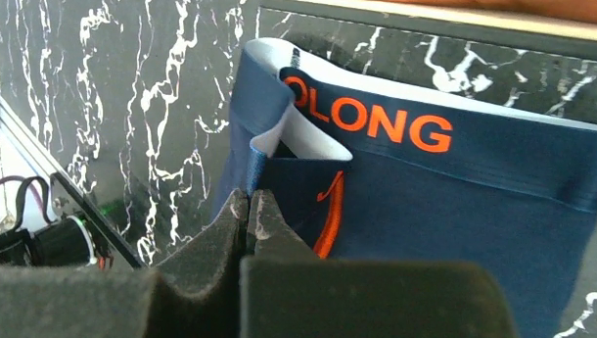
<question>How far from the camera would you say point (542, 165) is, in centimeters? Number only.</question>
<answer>17.7</answer>
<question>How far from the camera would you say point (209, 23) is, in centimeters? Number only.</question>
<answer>27.7</answer>
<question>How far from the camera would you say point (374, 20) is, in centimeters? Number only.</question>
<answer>15.7</answer>
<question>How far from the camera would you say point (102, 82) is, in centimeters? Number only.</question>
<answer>39.0</answer>
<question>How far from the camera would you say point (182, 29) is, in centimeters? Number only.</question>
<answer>29.5</answer>
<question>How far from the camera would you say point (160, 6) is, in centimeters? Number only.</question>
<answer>30.4</answer>
